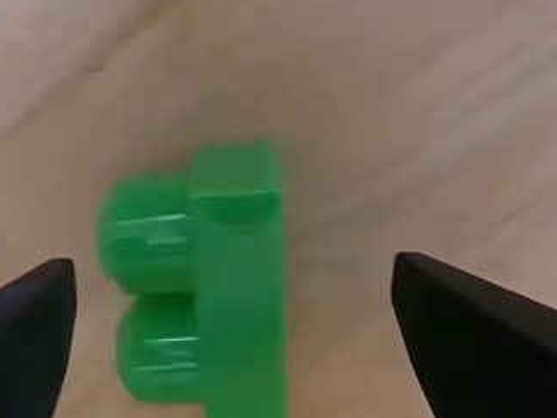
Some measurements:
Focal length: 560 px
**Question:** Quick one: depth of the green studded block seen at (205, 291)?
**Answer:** 0.112 meters

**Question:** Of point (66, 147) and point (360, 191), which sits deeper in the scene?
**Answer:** point (360, 191)

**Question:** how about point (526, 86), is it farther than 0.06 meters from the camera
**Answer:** yes

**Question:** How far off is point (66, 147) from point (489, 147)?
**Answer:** 0.104 meters

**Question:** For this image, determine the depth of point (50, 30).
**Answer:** 0.113 meters

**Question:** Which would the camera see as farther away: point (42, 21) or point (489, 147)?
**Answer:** point (489, 147)

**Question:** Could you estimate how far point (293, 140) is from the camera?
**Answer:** 0.136 meters

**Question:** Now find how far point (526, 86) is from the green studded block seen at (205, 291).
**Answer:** 0.092 meters

